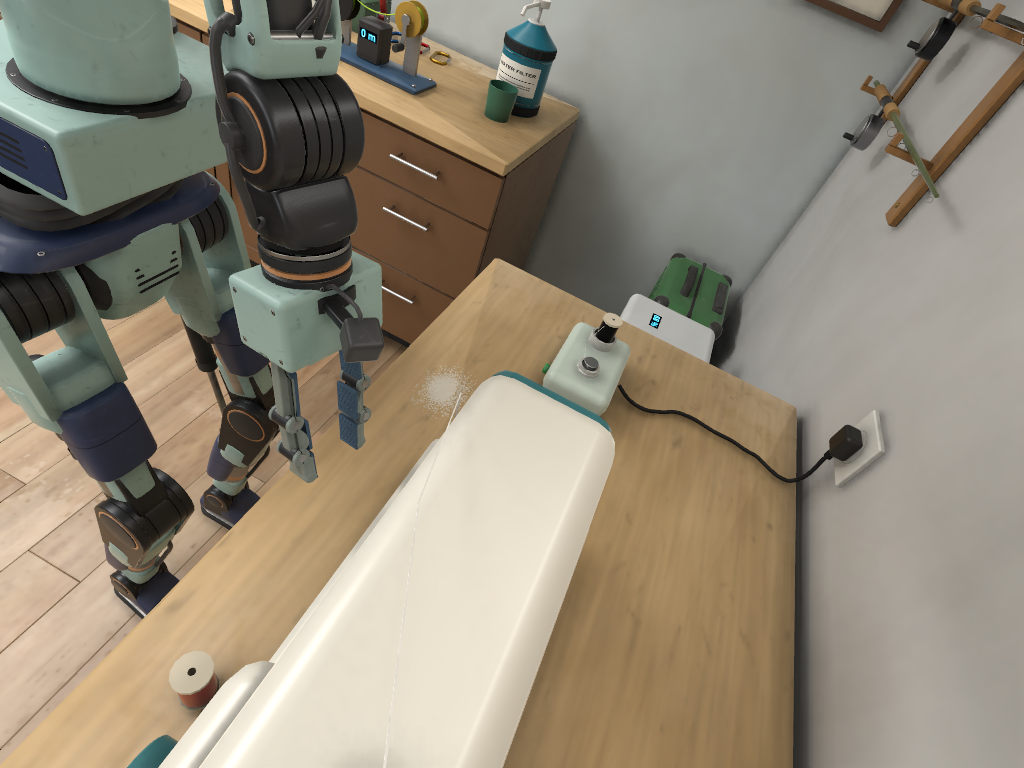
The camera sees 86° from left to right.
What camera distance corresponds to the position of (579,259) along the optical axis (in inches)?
81.46

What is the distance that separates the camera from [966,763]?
403 millimetres

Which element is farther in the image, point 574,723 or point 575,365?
point 575,365

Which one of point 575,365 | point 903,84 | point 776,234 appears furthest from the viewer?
point 776,234

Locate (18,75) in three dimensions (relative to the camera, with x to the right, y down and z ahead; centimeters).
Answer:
(-45.3, -28.3, 50.0)

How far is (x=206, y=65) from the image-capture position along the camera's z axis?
62.4 cm

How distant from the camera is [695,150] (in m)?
1.697

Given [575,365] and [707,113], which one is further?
[707,113]

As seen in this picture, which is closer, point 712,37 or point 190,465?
point 190,465

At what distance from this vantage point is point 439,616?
25.6cm

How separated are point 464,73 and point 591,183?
53.8 cm

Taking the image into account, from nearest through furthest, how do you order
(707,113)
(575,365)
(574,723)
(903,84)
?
(574,723) < (575,365) < (903,84) < (707,113)

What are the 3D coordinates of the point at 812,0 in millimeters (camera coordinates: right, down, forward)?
(758, -967, 1375)

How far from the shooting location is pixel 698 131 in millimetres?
1663

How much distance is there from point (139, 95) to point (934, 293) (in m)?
0.981

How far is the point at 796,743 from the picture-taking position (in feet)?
1.899

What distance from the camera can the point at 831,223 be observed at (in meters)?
1.360

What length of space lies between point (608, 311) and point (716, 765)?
1767 millimetres

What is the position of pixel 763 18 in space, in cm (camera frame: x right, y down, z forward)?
(66.8, -97.1, 144.8)

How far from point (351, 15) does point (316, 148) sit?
1.421 meters

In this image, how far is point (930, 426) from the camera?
628 millimetres

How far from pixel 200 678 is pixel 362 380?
261 millimetres

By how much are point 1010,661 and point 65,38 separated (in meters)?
0.906
